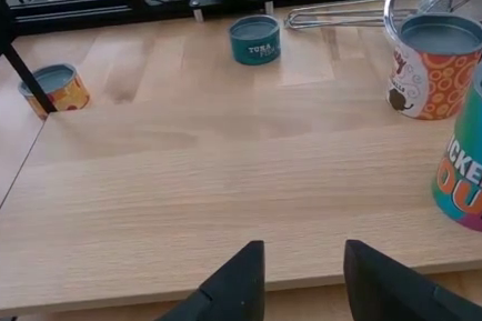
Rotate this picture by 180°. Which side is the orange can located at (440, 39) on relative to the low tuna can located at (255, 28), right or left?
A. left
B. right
A
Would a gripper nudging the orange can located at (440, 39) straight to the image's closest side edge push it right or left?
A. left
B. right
B
